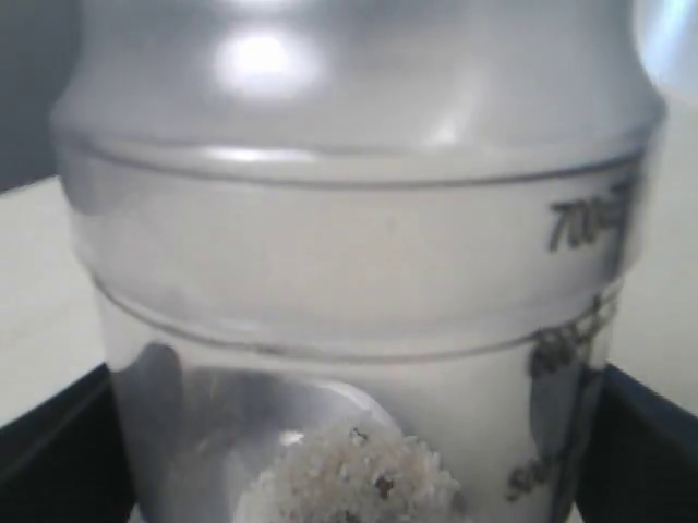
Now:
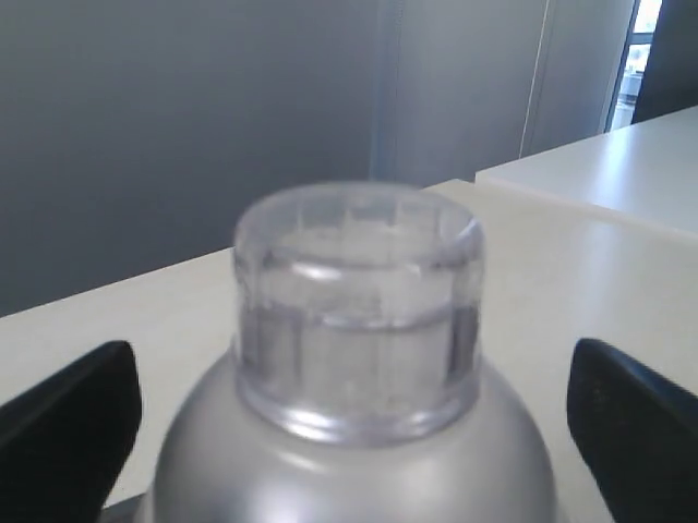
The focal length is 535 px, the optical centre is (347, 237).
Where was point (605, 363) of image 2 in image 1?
on the gripper
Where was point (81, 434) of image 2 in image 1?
on the gripper
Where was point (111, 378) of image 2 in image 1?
on the gripper
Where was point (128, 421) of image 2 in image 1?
on the gripper
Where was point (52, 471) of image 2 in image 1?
on the gripper
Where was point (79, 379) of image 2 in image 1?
on the gripper
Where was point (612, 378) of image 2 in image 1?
on the gripper
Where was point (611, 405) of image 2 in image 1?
on the gripper
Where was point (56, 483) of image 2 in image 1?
on the gripper
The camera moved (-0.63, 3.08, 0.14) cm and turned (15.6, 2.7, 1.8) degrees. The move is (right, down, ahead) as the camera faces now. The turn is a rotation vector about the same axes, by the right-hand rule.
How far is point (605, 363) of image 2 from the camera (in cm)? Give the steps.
Same point in image 1: it moves with the camera, so can't triangulate
Depth ~ 10.5 cm
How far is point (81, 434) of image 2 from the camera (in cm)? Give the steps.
Same point in image 1: it moves with the camera, so can't triangulate
Depth ~ 9.7 cm
